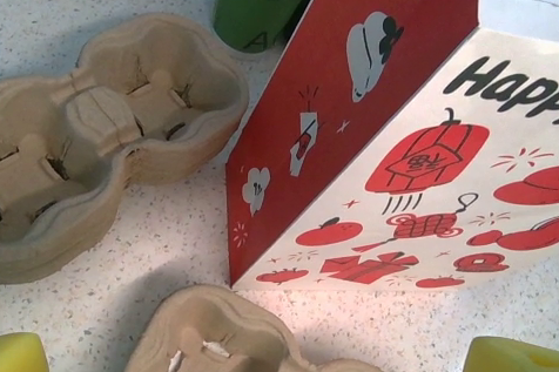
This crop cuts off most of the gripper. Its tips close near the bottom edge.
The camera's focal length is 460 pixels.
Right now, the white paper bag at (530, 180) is 179 mm from the gripper tips.
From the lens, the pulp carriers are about 286 mm away.
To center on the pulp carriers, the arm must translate left.
